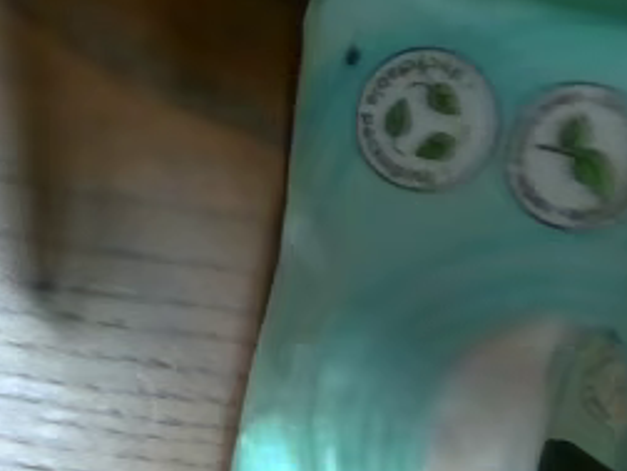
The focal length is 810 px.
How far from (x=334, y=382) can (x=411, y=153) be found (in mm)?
33

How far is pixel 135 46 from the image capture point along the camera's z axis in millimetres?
102

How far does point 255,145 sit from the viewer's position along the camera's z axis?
110 millimetres

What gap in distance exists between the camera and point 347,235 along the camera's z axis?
10.9 centimetres

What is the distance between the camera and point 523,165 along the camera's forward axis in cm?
10.7

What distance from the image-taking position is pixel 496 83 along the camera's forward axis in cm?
10.5

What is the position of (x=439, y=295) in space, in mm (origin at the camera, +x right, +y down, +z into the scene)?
(16, 8, 109)

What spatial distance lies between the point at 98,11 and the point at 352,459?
70 mm

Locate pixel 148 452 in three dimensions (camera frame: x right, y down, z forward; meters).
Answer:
(-0.026, 0.034, 0.125)

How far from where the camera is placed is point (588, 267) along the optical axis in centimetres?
11.1

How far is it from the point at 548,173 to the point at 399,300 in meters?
0.03

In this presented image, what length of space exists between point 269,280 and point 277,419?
0.066 ft

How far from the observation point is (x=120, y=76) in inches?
4.05

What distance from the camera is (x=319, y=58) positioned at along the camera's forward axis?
0.342 ft

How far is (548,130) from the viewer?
10.6 cm

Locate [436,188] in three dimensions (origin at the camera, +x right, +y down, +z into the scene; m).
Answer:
(0.016, -0.006, 0.107)

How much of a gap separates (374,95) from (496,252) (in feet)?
0.09

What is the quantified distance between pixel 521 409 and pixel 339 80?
4.9 centimetres
